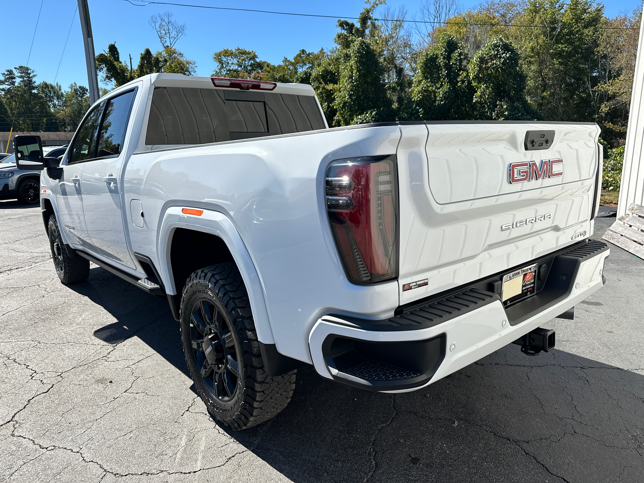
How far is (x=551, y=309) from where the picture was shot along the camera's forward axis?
7.97 feet

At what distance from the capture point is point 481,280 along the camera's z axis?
2189 mm

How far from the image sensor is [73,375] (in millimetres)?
3318

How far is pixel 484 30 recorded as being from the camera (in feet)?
132

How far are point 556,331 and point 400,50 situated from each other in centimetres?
3538

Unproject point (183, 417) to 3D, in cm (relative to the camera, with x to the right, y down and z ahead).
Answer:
(-83, 106, 276)

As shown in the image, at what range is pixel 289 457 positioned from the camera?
2369 mm

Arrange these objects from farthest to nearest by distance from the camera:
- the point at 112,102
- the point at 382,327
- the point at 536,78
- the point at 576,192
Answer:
1. the point at 536,78
2. the point at 112,102
3. the point at 576,192
4. the point at 382,327

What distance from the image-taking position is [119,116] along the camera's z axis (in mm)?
3816

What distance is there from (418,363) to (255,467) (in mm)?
1102

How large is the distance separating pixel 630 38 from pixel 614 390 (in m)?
31.8

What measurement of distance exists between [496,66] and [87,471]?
20493mm

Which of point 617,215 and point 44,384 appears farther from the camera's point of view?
point 617,215

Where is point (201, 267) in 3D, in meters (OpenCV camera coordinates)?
(-0.80, 0.17, 3.04)

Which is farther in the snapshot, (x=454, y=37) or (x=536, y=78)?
(x=536, y=78)

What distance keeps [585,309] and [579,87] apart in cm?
3458

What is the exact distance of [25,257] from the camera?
718 centimetres

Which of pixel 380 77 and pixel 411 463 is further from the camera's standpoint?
pixel 380 77

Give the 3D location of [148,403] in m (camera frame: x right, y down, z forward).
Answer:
(-1.11, 1.03, 2.93)

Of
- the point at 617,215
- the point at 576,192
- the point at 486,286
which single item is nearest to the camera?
the point at 486,286

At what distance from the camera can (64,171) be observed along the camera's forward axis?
4.61m

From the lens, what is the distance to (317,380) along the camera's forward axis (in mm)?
3139

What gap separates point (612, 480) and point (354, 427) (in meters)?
1.26
